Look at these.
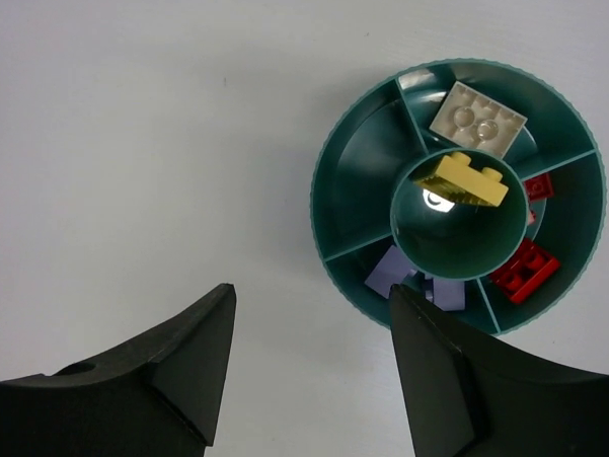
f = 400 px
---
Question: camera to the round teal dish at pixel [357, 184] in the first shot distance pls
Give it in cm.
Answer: Around 28.3 centimetres.

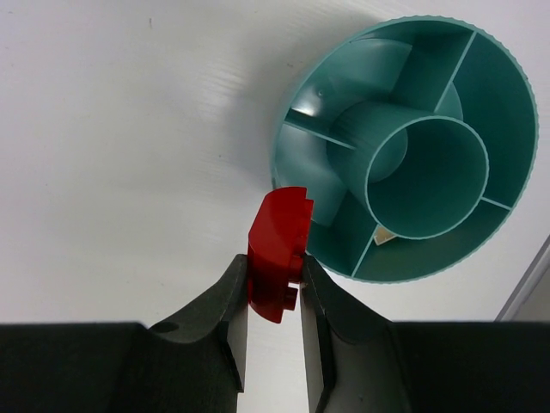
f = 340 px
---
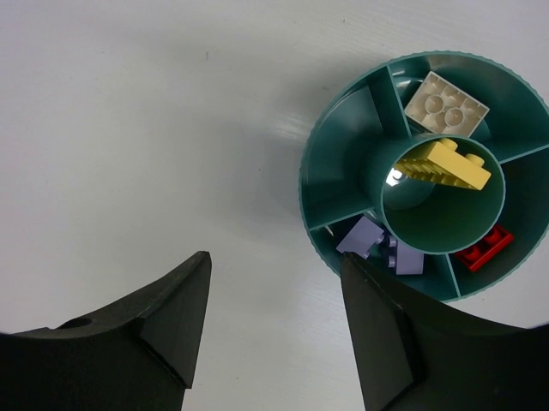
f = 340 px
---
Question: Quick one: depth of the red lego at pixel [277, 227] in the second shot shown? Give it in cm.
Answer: Around 13.4 centimetres.

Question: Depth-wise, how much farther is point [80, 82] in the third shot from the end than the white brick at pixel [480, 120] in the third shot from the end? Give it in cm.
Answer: Around 9.9 centimetres.

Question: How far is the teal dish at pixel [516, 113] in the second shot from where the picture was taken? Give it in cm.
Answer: Around 18.7 centimetres.

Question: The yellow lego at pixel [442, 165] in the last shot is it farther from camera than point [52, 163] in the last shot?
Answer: No.

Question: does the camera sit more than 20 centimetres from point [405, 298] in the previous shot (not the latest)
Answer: Yes.

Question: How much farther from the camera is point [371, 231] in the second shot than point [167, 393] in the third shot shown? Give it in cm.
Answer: 11.0 centimetres.

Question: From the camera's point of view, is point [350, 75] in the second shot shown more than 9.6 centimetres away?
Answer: Yes.

